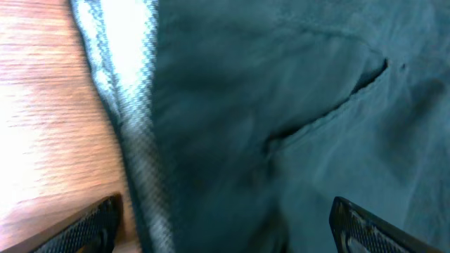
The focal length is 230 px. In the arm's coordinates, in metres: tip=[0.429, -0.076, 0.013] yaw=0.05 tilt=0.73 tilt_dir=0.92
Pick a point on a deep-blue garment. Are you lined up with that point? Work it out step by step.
Deep-blue garment: pixel (292, 106)
Where the gripper would land if it went straight down: (196, 195)
Offset right in the picture ≈ 0.070 m
Offset up in the picture ≈ 0.054 m
Picture right, in the arm's axes = (cos(yaw), sin(yaw)) = (cos(0.05), sin(0.05)) = (0.999, 0.050)
Picture up, in the arm's axes = (-sin(yaw), cos(yaw)) = (-0.050, 0.999)
Move = offset right · picture right + offset up · picture up = 0.070 · (0.999, 0.050) + 0.054 · (-0.050, 0.999) = (0.067, 0.057) m
New position = tip + move = (0.429, -0.076) + (0.067, 0.057) = (0.496, -0.019) m
Length of the move = √(0.067² + 0.057²) = 0.088 m
Lined up (within 0.02 m)? 0.088 ≥ 0.02, so no
